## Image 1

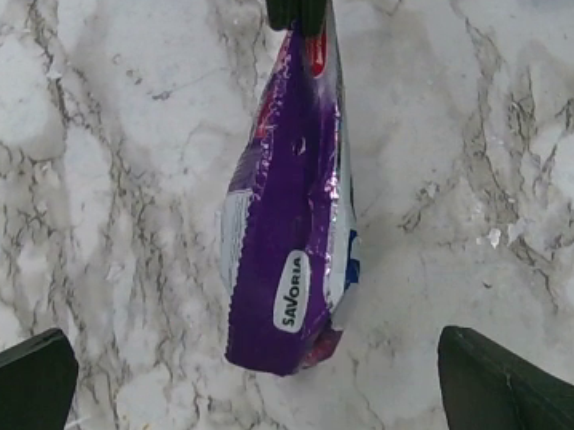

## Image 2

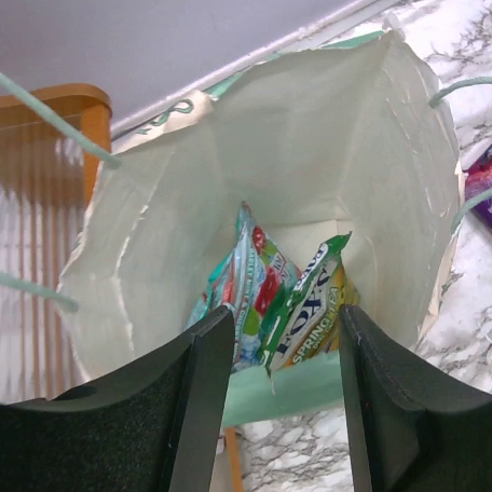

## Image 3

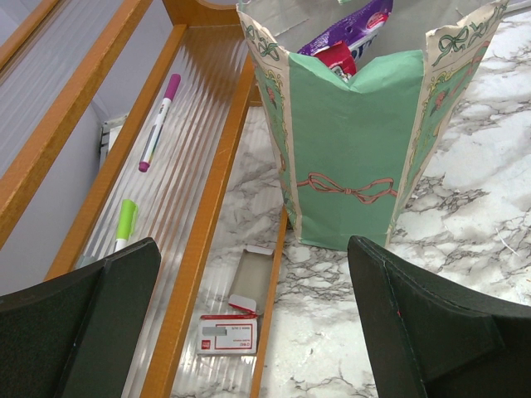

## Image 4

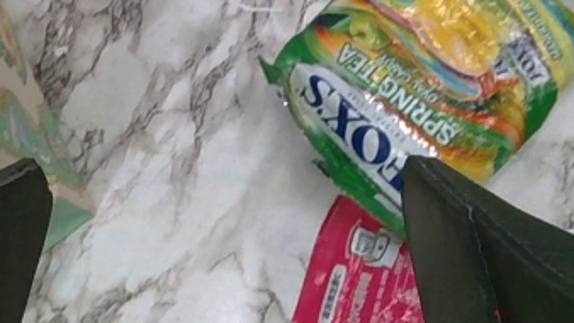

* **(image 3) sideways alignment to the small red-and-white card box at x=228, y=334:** 0.04 metres to the left
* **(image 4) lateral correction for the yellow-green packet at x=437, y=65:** right
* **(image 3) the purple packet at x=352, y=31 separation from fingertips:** 0.25 metres
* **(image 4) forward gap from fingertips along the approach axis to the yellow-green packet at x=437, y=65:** 0.14 metres
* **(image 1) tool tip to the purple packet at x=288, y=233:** 0.04 metres
